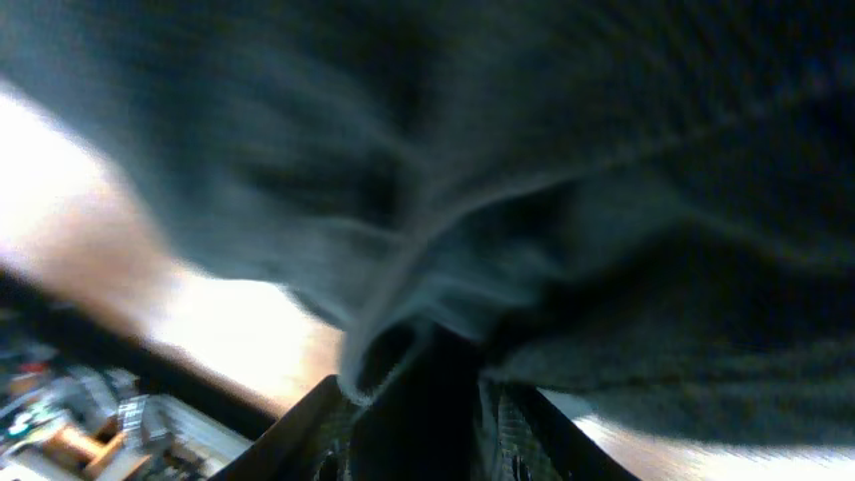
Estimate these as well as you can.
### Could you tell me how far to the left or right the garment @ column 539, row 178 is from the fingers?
Right 2.9 centimeters.

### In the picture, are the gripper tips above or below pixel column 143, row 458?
Above.

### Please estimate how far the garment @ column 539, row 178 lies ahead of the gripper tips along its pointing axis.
About 3.3 centimeters.

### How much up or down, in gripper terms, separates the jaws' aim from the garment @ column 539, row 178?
Up 4.0 centimeters.

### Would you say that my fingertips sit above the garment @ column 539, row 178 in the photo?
No.

